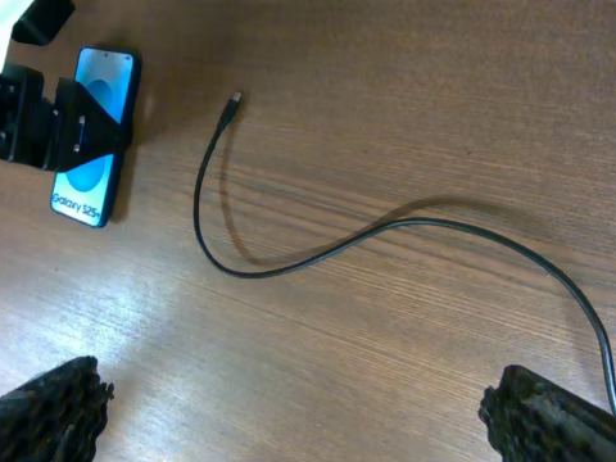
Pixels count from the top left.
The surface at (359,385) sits 29.9 centimetres from the camera.
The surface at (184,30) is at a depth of 34.8 centimetres.
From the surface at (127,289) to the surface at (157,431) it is 13.2 centimetres.
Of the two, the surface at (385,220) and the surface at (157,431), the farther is the surface at (157,431).
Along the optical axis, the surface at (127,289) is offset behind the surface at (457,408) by 10.8 centimetres.
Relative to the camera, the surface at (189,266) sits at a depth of 35.3 centimetres.
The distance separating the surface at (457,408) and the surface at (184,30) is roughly 35.9 centimetres.
